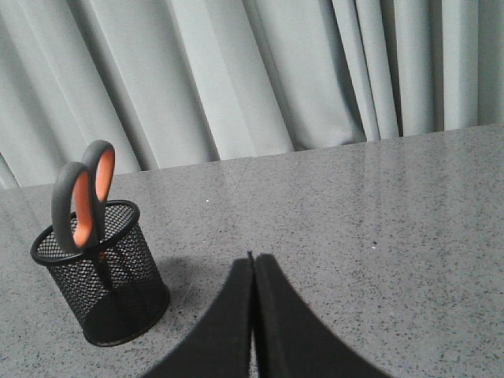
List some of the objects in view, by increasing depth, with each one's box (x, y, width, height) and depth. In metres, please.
scissors with orange-gray handle: [51, 140, 64, 150], 0.263 m
black mesh pen holder: [31, 201, 138, 145], 0.314 m
white curtain: [0, 0, 504, 188], 0.627 m

